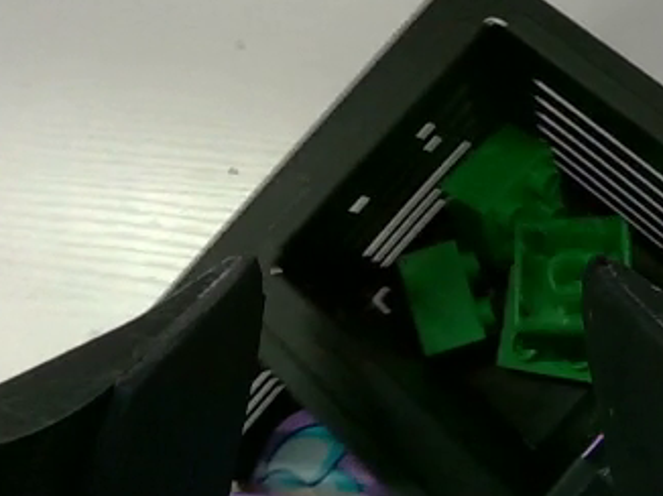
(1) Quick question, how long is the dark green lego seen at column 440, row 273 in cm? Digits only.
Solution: 3.1
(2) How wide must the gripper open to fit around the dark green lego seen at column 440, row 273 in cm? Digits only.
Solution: 2.0
